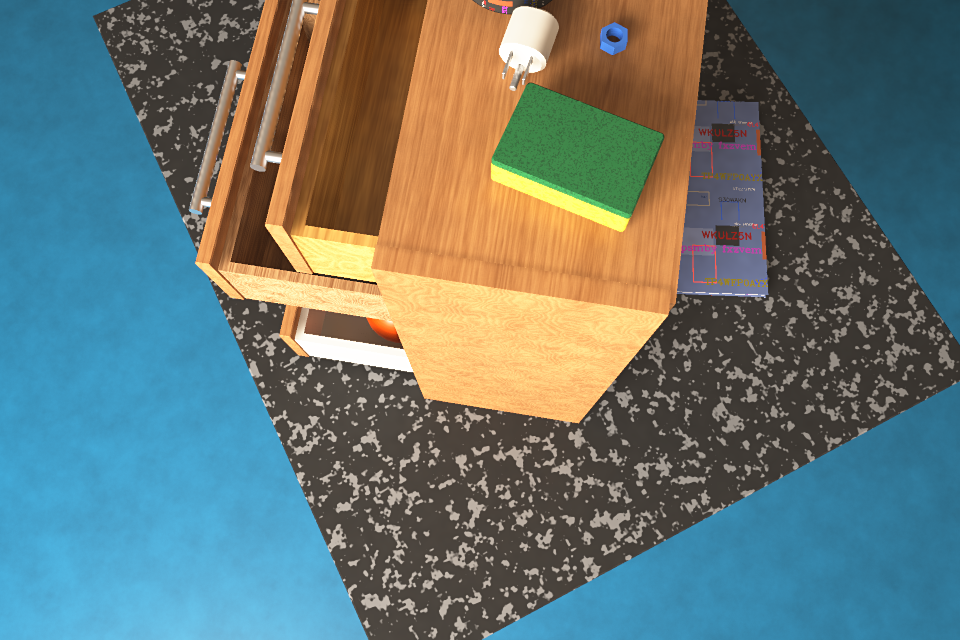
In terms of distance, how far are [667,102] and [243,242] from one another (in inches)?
13.83

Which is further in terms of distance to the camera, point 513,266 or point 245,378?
point 245,378

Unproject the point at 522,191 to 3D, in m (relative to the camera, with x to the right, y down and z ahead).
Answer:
(0.026, -0.078, 0.495)

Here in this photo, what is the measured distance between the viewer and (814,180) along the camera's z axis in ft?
3.279

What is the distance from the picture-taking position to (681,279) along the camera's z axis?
0.957 meters

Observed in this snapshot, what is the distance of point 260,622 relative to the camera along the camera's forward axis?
154.3 centimetres

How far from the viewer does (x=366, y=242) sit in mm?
526

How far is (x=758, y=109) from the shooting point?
3.325 feet

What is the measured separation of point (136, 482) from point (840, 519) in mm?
1374

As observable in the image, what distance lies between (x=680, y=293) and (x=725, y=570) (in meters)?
0.823

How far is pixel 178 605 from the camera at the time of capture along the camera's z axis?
5.089 feet

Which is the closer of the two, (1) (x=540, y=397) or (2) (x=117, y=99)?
(1) (x=540, y=397)

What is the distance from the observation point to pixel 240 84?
103.5cm

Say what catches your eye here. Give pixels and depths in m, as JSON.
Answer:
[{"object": "nut", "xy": [616, 32], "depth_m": 0.522}, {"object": "charger", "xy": [527, 42], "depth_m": 0.495}]

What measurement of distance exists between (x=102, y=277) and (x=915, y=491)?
5.574ft

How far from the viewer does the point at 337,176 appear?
23.41 inches

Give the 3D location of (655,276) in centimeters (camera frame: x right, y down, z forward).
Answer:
(10.3, -2.6, 48.4)

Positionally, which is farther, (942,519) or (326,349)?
(942,519)
